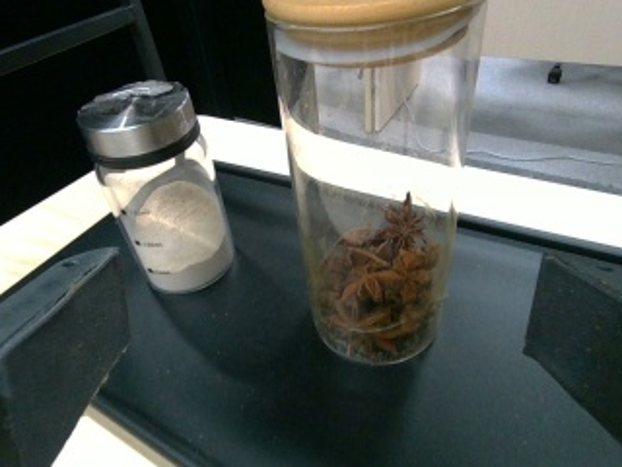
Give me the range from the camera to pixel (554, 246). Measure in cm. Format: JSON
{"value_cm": 24.9}
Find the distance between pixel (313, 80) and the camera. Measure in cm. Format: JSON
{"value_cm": 12.1}
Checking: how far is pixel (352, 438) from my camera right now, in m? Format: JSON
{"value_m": 0.178}
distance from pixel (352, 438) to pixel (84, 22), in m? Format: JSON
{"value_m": 0.286}
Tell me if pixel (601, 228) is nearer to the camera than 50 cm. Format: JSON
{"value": true}
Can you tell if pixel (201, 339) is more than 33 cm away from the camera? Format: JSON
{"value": false}
